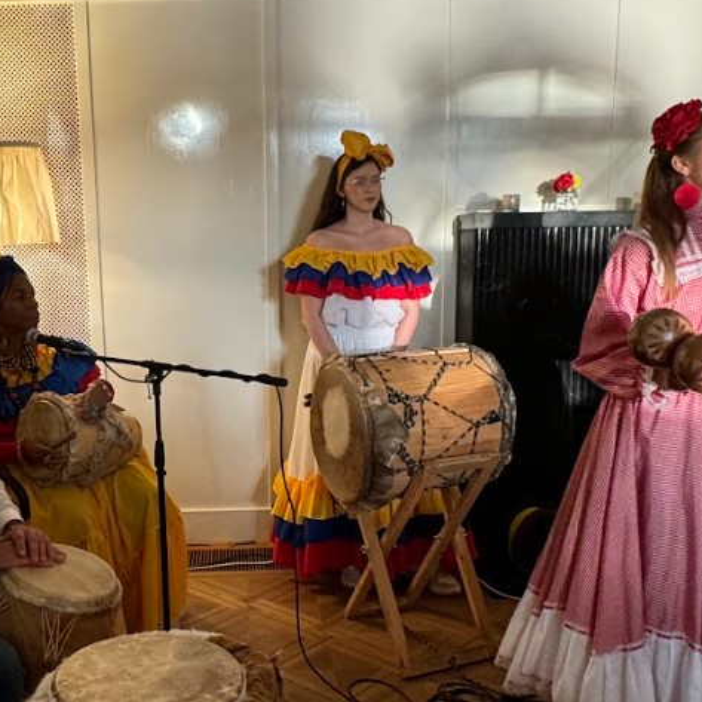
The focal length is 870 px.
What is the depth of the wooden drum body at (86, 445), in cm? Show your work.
Edge pixels: (17, 435), (142, 435)
Physical size ~ 35.9 cm
Size in the image = 142 - 17 = 125 px
Depth = focal length * physical size / size in the image = 870 * 35.9 / 125 = 249.9 cm
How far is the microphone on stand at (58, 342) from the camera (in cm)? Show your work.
Edge pixels: (27, 336), (96, 352)
Physical size ~ 19.1 cm
Size in the image = sqrt((96 - 27)**2 + (352 - 336)**2) = 71 px
Depth = focal length * physical size / size in the image = 870 * 19.1 / 71 = 234.0 cm
